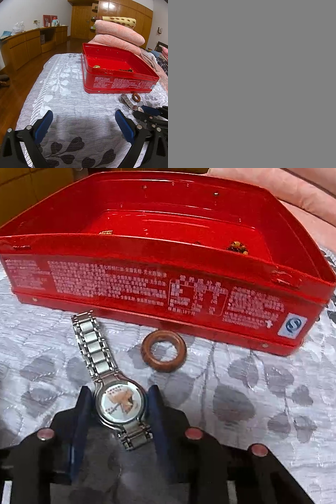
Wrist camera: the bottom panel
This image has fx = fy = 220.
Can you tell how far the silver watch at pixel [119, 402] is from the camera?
Estimated at 4 in.
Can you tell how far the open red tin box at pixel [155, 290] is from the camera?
Estimated at 5 in.
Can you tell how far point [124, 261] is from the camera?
Estimated at 5 in.
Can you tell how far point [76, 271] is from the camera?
Estimated at 5 in.
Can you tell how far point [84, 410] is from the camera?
Estimated at 4 in.
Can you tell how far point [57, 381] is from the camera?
Estimated at 5 in.
